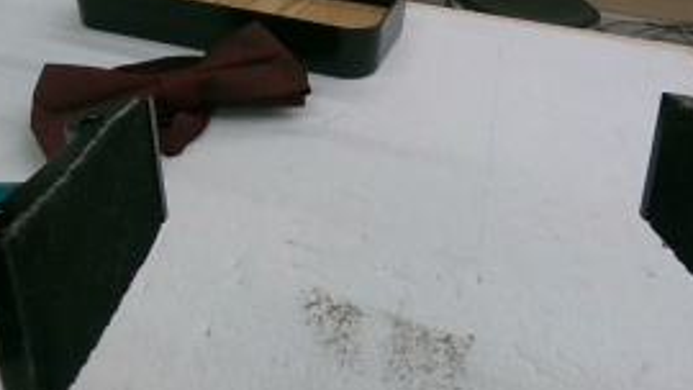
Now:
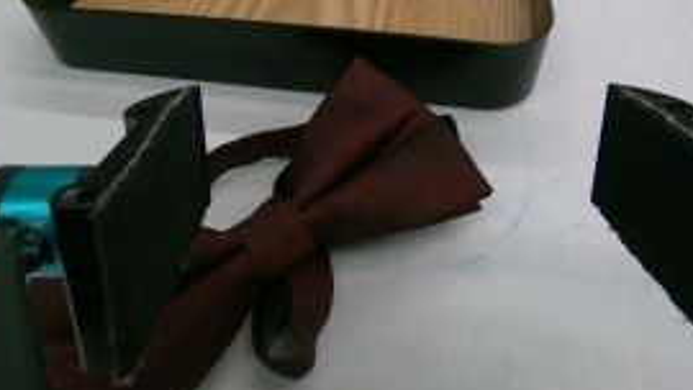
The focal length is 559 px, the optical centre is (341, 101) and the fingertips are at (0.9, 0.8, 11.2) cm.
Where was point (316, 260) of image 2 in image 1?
[200, 110]
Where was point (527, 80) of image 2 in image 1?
[370, 66]
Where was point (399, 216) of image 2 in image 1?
[249, 88]
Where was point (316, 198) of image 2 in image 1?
[206, 70]
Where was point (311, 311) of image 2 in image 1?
[187, 130]
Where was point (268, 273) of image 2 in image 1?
[168, 100]
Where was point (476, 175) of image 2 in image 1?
[303, 80]
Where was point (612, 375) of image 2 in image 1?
[347, 179]
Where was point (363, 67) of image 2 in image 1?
[258, 26]
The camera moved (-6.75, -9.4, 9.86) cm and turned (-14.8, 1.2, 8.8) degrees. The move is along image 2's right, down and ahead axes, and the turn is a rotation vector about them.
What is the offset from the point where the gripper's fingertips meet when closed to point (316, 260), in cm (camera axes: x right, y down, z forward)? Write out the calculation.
In image 1: (200, 110)
Lens distortion: small
Corrected for the turn = (200, 110) rotated by (14.8, -1.2, -8.8) degrees = (176, -13)
Shift in y = -13 - 260 = -273 px
Pixels from centre = -13 - 101 = -114 px
Depth = (focal length × move down - pixels from centre × move ahead) / shift = (559 × (-9.4) - (-114) × 9.86) / (-273) = (-5254.6 - (-1124.04)) / (-273) = -4130.56 / (-273) = 15.1 cm
Right of the camera = (x - centre x) × depth / focal length = (316 - 341) × 15.1 / 559 = -0.7 cm
Down from the camera = (y - centre y) × depth / focal length = (260 - 101) × 15.1 / 559 = 4.3 cm
From the fingertips = (right, down, depth) - fingertips = (-0.7, 4.3, 15.1) - (0.9, 0.8, 11.2) = (-1.6, 3.5, 3.9) cm
Between the fingers? no
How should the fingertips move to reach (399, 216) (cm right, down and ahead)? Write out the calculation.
In image 1: (249, 88)
Lens distortion: small
Corrected for the turn = (249, 88) rotated by (14.8, -1.2, -8.8) degrees = (221, -44)
Shift in y = -44 - 216 = -260 px
Pixels from centre = -44 - 101 = -145 px
Depth = (focal length × move down - pixels from centre × move ahead) / shift = (559 × (-9.4) - (-145) × 9.86) / (-260) = (-5254.6 - (-1429.7)) / (-260) = -3824.9 / (-260) = 14.7 cm
Right of the camera = (x - centre x) × depth / focal length = (399 - 341) × 14.7 / 559 = 1.5 cm
Down from the camera = (y - centre y) × depth / focal length = (216 - 101) × 14.7 / 559 = 3.0 cm
From the fingertips = (right, down, depth) - fingertips = (1.5, 3.0, 14.7) - (0.9, 0.8, 11.2) = (0.6, 2.2, 3.5) cm
Between the fingers? no
